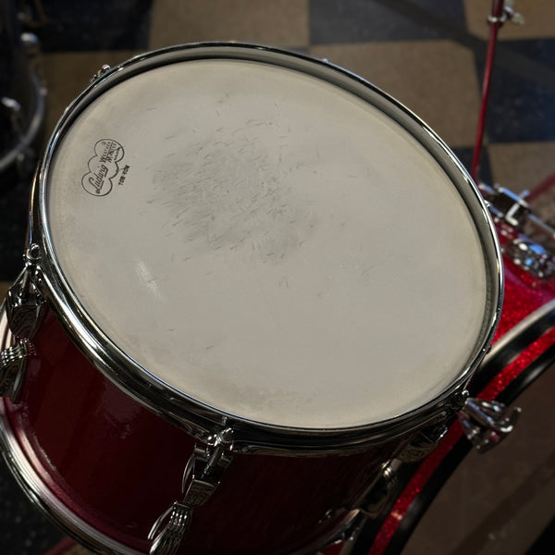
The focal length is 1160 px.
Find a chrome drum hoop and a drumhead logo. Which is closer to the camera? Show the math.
Chrome drum hoop: pixel (196, 409), depth ≈ 75.3 cm
Drumhead logo: pixel (104, 167), depth ≈ 85.2 cm
Depths: 75.3 < 85.2
Answer: chrome drum hoop
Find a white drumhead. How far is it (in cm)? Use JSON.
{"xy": [267, 244], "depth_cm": 84.0}
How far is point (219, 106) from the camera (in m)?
0.910
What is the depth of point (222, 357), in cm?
79.0
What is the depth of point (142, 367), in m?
0.756
